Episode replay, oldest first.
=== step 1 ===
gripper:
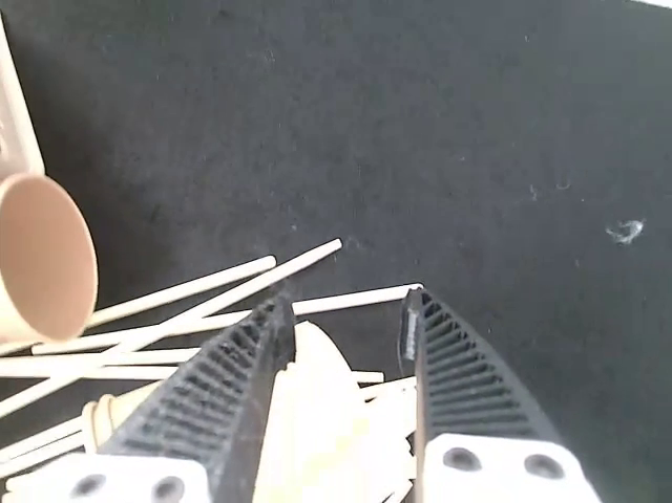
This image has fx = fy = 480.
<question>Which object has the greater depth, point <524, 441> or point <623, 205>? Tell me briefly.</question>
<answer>It would be point <623, 205>.</answer>
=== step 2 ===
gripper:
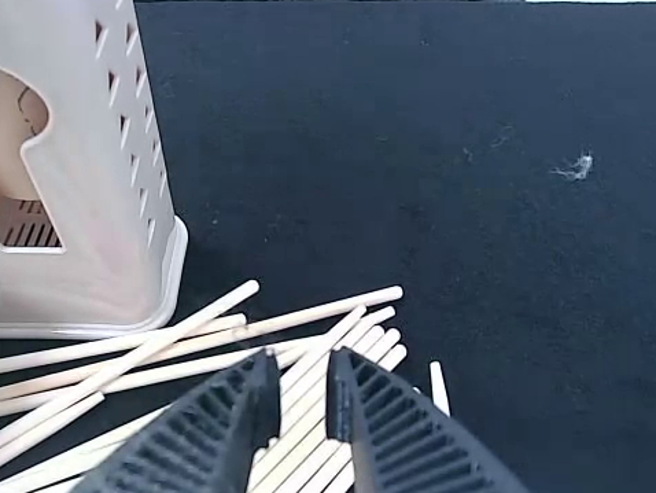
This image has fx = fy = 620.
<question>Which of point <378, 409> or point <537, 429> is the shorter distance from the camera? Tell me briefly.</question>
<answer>It looks like point <378, 409> is nearer.</answer>
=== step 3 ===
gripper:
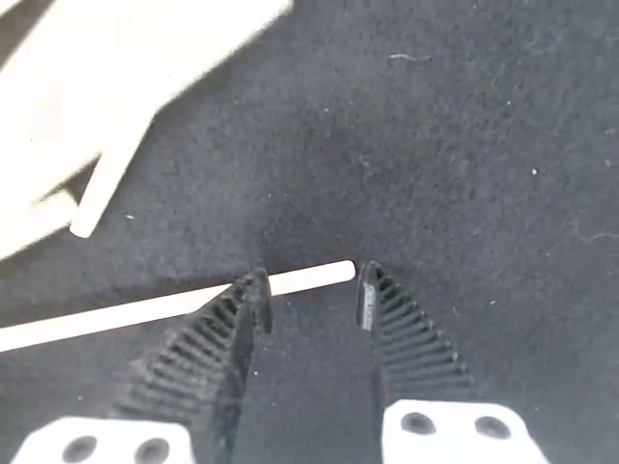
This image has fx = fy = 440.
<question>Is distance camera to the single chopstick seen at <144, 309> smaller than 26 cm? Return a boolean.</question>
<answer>True</answer>
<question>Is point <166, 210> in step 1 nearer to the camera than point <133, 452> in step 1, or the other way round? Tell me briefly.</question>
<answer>It looks like point <133, 452> in step 1 is nearer.</answer>
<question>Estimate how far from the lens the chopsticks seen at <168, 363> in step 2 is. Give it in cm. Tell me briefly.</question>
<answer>The camera is 23.5 cm from the chopsticks seen at <168, 363> in step 2.</answer>
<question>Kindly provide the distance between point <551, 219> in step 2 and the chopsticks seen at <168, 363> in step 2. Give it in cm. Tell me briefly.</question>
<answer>Just about 17.5 cm.</answer>
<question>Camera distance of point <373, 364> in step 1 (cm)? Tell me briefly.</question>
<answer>I'd say 26.3 cm.</answer>
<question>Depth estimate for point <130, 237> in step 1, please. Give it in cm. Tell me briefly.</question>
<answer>Roughly 27.2 cm from the viewpoint.</answer>
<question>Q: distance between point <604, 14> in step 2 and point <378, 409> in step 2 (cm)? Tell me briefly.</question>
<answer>~35.4 cm</answer>
